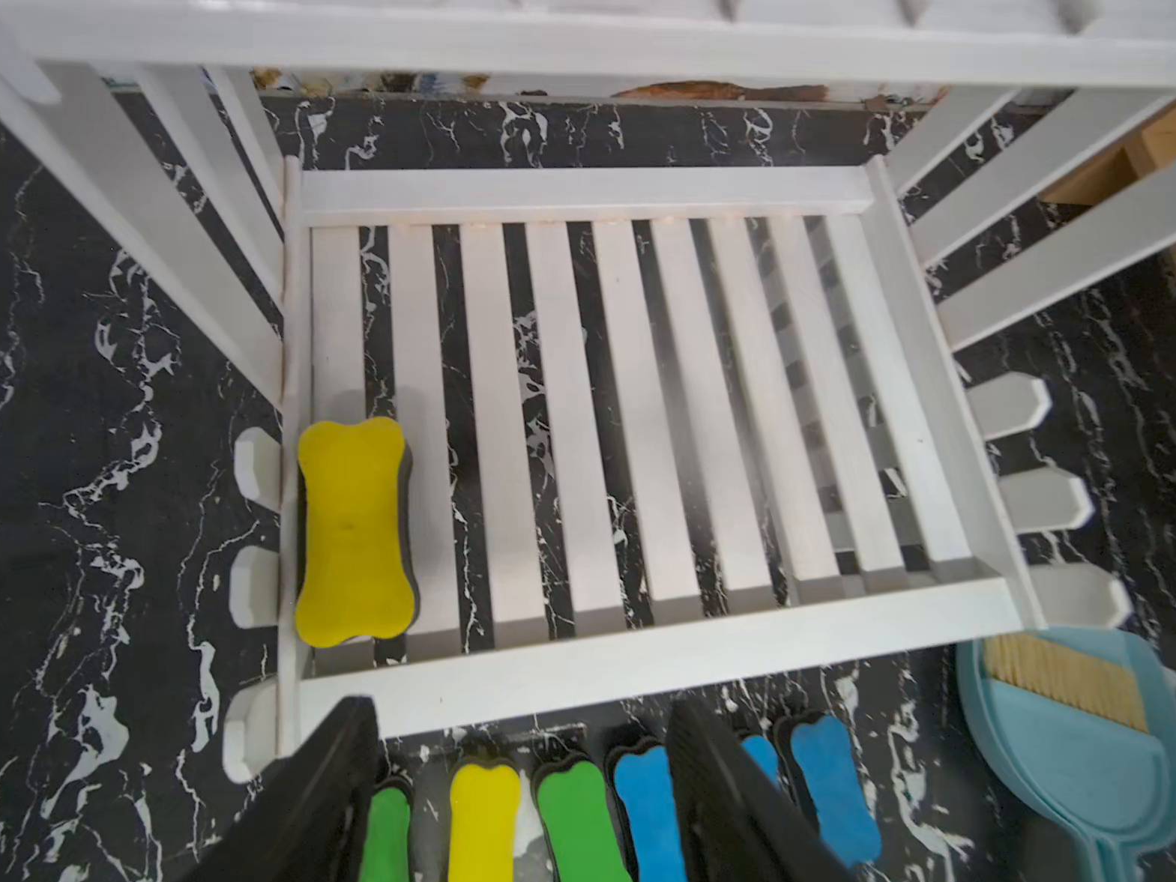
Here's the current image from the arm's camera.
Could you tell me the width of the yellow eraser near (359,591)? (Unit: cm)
My estimate is 3.2 cm.
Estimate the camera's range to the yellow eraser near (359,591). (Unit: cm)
It's about 16.4 cm away.
